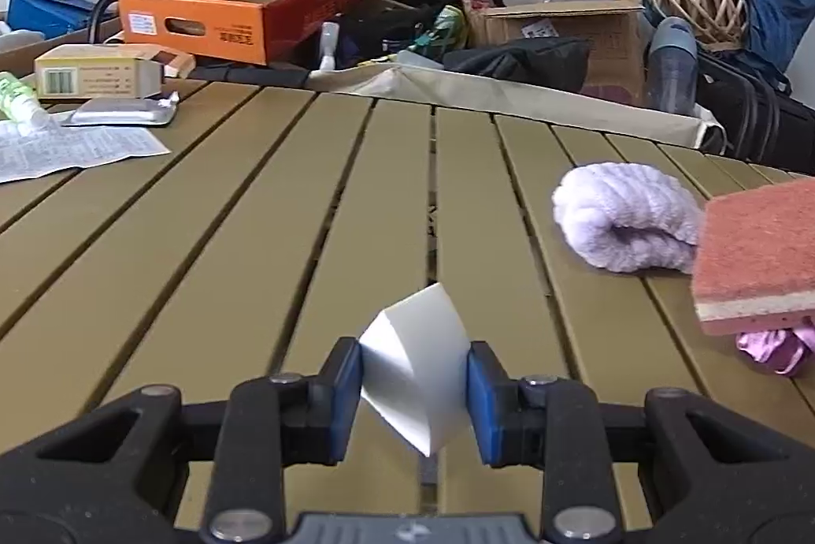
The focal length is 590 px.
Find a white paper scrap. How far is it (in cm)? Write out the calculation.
Pixel: (416, 344)
Endpoints: (387, 308), (451, 437)
Apparent span = √((451 - 387)² + (437 - 308)²) = 144 px
True span ≈ 3.6 cm
Depth = focal length · true span / apparent span = 590 · 3.6 / 144 = 14.8 cm
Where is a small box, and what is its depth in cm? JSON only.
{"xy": [71, 71], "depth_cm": 47.7}
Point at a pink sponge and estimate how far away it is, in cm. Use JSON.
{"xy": [766, 270], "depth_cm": 22.6}
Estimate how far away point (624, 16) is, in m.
0.729
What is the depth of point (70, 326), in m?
0.216
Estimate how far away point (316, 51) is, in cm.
73.9
